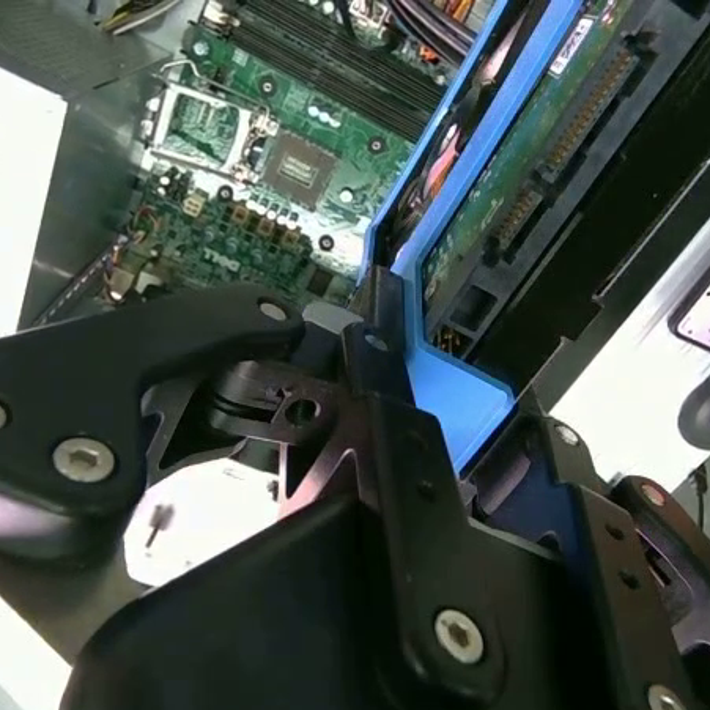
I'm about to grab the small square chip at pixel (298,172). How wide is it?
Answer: 39 millimetres.
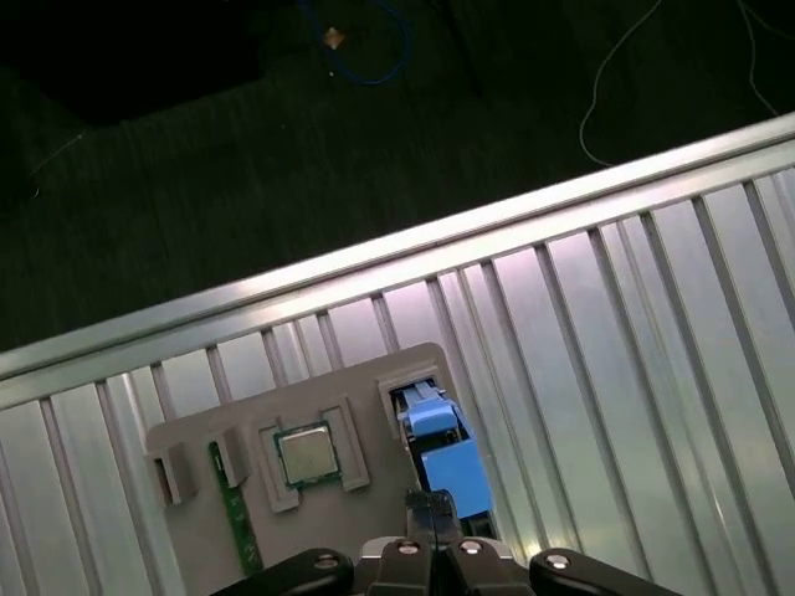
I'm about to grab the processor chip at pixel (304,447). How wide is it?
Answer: 34 millimetres.
